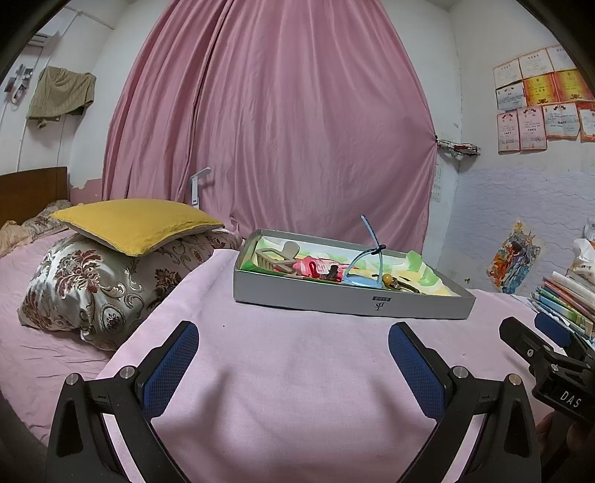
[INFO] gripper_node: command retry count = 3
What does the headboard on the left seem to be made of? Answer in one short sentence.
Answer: It seems to be made of brown wood.
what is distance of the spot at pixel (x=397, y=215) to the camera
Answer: Roughly 135.8 centimeters.
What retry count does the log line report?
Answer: 3 retries
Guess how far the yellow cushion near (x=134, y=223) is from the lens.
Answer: Roughly 45.4 centimeters.
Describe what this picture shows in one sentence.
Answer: A two-fingered gripper faces a bedroom scene with a grey tray of small items on a pink-covered surface, a bed with cushions to the left, and a large pink curtain behind.
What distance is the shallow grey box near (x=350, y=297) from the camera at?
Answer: Roughly 24.1 centimeters.
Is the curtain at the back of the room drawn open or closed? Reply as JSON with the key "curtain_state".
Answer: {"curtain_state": "closed"}
